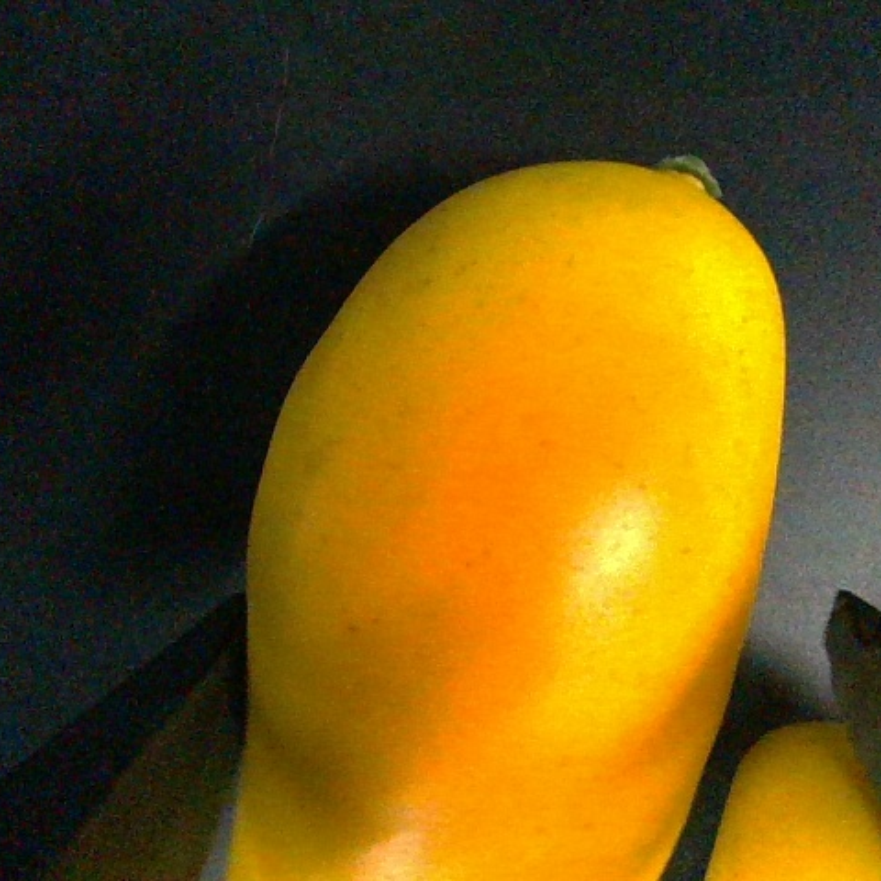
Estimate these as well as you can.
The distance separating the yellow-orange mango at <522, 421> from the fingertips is 0.042 m.
